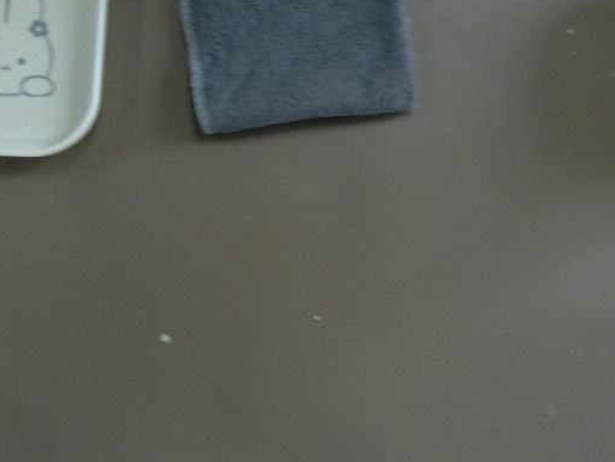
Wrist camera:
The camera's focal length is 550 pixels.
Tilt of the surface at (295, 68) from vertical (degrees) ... 82
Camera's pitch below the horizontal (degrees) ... 87
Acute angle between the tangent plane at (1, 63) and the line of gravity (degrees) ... 89
